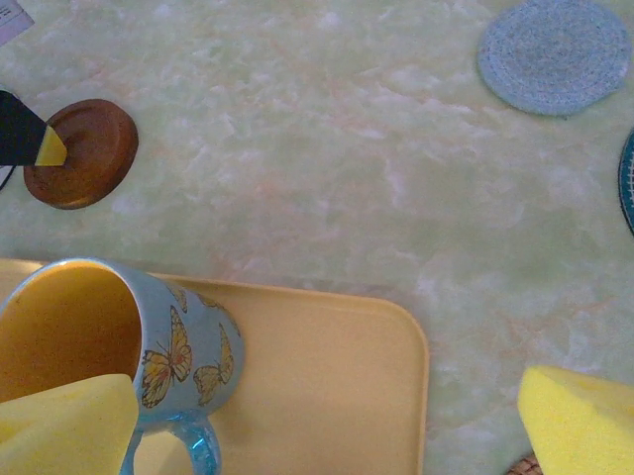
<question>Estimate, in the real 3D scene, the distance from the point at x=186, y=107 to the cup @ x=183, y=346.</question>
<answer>0.245 metres.</answer>
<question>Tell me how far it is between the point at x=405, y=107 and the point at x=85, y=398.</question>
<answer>0.291 metres.</answer>
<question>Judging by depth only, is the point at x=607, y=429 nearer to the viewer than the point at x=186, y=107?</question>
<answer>Yes.</answer>
